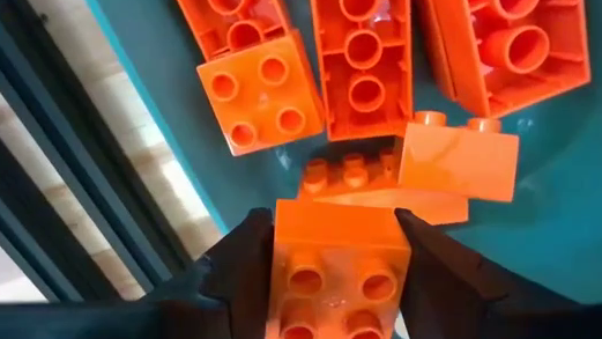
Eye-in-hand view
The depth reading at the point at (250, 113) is 117 millimetres.
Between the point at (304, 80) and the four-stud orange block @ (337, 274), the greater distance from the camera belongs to the point at (304, 80).
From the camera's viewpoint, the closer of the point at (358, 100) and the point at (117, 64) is the point at (358, 100).
